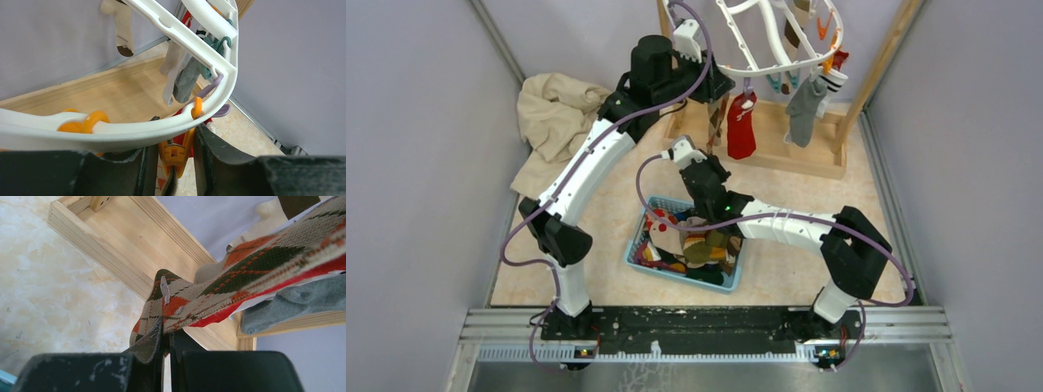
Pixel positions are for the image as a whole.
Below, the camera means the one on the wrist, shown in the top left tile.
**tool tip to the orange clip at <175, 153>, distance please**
~36 millimeters.

